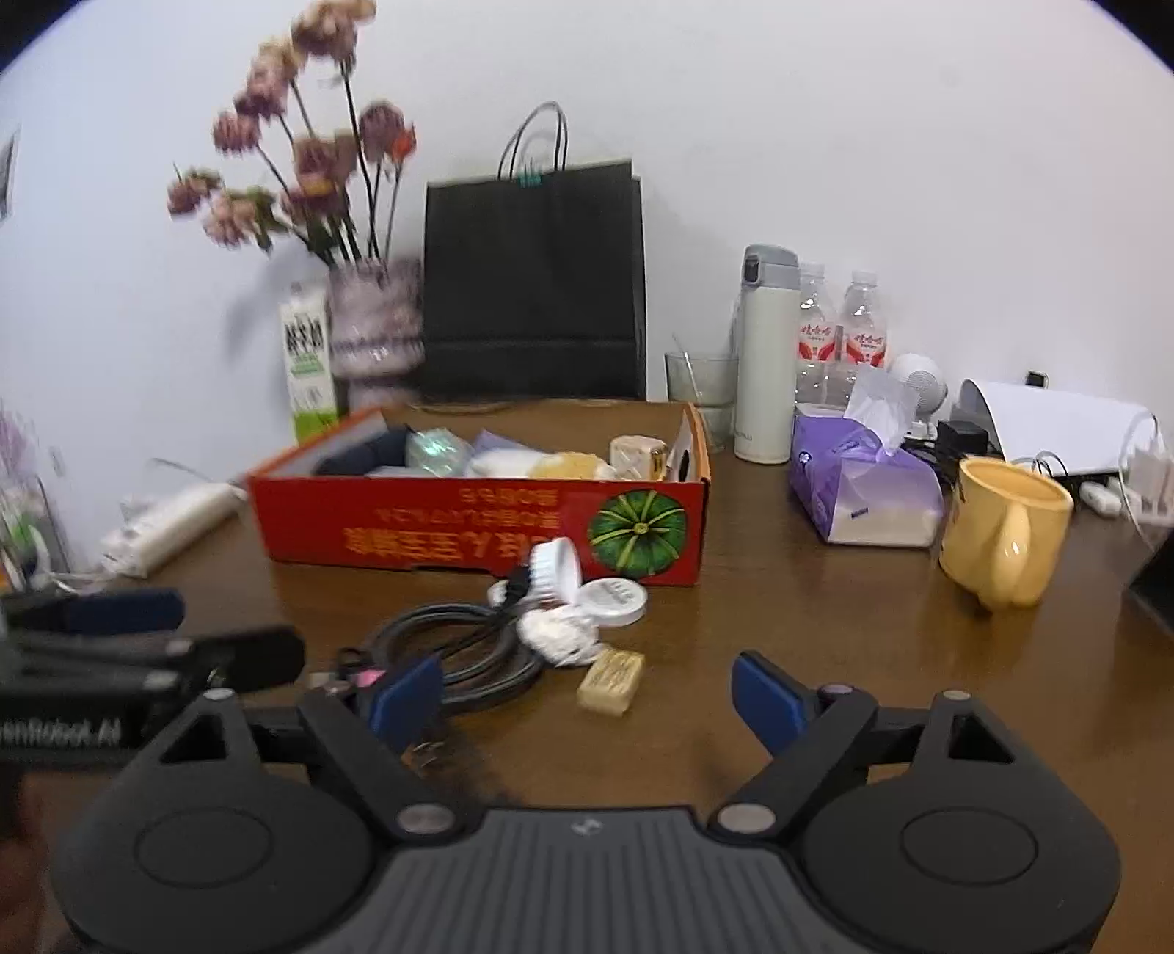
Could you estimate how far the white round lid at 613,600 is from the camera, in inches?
12 inches

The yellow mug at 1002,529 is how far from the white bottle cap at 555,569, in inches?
11 inches

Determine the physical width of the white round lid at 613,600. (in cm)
4 centimeters

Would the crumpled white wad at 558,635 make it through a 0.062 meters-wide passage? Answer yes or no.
yes

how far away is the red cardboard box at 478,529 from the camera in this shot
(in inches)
13 inches

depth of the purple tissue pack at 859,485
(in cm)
35 centimeters

